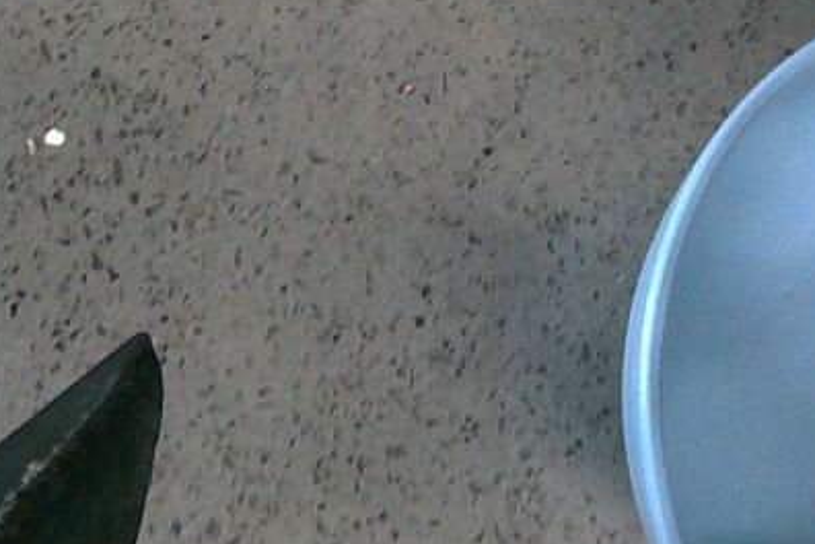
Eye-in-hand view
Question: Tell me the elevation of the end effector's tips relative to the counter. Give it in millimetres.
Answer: 65

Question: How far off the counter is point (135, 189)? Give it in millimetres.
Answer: 0

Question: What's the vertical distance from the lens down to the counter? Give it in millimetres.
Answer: 168

